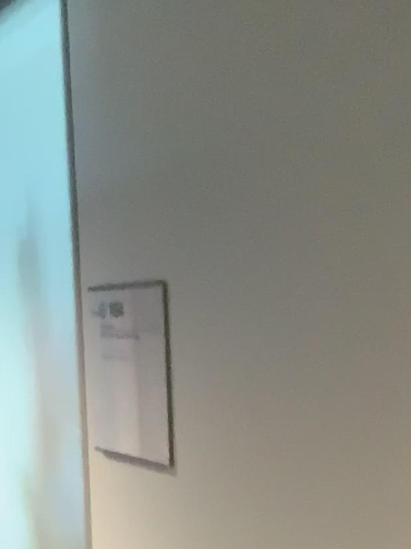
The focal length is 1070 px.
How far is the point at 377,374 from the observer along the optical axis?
859mm

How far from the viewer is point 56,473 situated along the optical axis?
1553 mm

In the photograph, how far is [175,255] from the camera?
118cm

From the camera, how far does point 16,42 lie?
163 centimetres

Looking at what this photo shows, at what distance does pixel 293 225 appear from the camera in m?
0.97

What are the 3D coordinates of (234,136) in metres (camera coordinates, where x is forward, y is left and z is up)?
(1.06, -0.03, 0.13)

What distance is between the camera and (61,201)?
1481 mm

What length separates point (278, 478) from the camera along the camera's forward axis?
3.27ft

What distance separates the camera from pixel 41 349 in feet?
5.15

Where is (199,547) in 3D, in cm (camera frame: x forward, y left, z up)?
(114, 1, -30)

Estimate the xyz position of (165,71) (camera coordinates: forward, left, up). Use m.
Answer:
(1.19, 0.04, 0.22)

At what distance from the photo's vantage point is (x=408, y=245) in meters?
0.82
